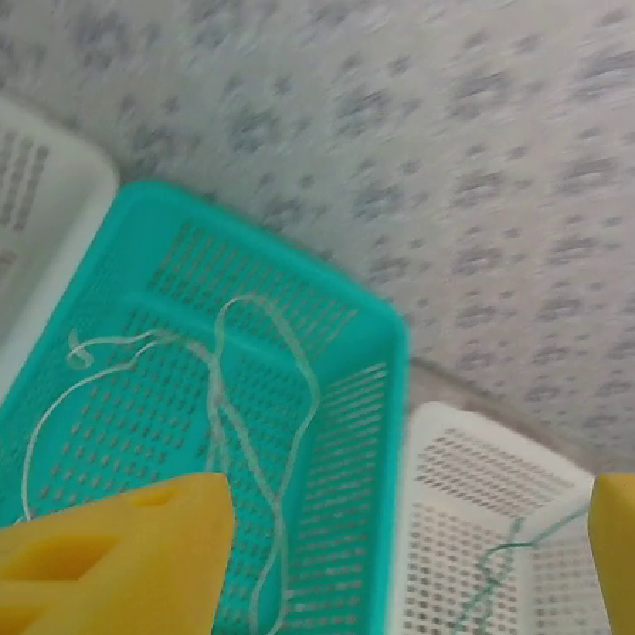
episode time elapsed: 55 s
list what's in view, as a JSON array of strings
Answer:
["teal plastic basket", "white plastic basket on the left", "white plastic basket on the right", "pale string", "green string", "yellow gripper fingers", "pale surface with a floral pattern"]
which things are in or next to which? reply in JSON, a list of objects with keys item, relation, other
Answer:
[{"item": "pale string", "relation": "in", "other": "teal basket"}, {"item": "green string", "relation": "in", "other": "right white basket"}, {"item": "teal basket", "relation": "next to", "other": "right white basket"}, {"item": "left white basket", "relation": "next to", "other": "teal basket"}]
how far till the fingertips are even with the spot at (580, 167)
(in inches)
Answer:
14.8 inches from the fingertips.
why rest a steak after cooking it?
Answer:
Resting lets the juices settle back into the meat so fewer run out when it's cut.
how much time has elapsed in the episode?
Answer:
55 seconds
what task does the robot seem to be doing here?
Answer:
It looks like it's picking up or sorting pieces of string between plastic baskets.
